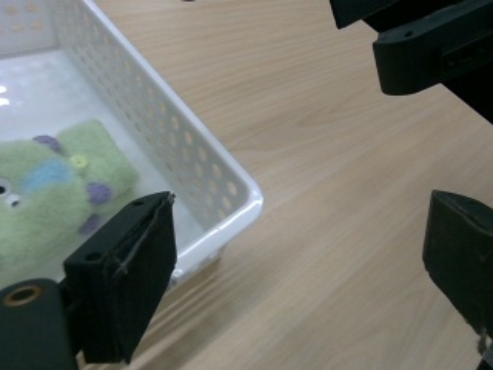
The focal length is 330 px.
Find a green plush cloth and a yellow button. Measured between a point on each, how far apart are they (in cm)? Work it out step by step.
Green plush cloth: pixel (37, 188), depth: about 18.5 cm
Yellow button: pixel (77, 159), depth: about 21.3 cm
Difference in the image plane: about 1.9 cm
Depth difference = 21.3 - 18.5 = 2.8 cm
Straight-line distance = sqrt(difference in the image plane^2 + depth difference^2) = sqrt(1.9^2 + 2.8^2) = 3.4 cm
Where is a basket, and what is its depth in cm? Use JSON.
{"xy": [48, 70], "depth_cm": 29.7}
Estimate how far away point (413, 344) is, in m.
0.24
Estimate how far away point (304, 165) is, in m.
0.32
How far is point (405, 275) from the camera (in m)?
0.28
